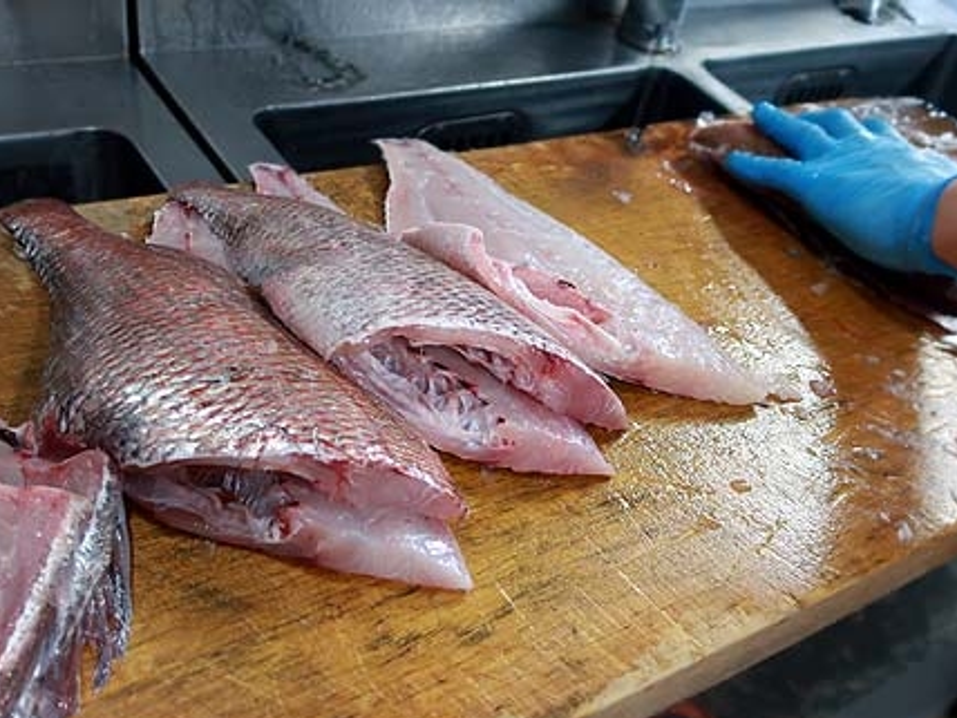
Q1. In this picture, how far from the camera is the blue rubber glove at pixel x=855, y=182? Report lengths in centimetres.
A1. ~117.8 centimetres.

Q2. How far does the camera sit from the metal sink basin at pixel x=479, y=117? Report lengths in centimetres.
A2. ~130.5 centimetres.

Q3. Does the point at x=665, y=515 or the point at x=544, y=72 sit farther from the camera?
A3. The point at x=544, y=72.

Q4. How far does the raw fish fillet at pixel x=226, y=410 lie from the point of view of this shot? Report lengths in centimetres.
A4. ~84.4 centimetres.

Q5. So how far away from us is the point at x=662, y=495 in this picture? Report lengths in centimetres.
A5. ~94.7 centimetres.

Q6. Quick one: depth of the point at x=175, y=490? Report lengths in centimetres.
A6. ~86.4 centimetres.

Q7. Give an estimate of the distance between the raw fish fillet at pixel x=226, y=410 and the metal sink basin at pixel x=479, y=117. Report lengths in centimetres.
A7. ~53.9 centimetres.

Q8. In three-dimensional space, how far apart are the blue rubber glove at pixel x=855, y=182 and the point at x=665, y=515? Report lengths in centimetres.
A8. ~37.5 centimetres.

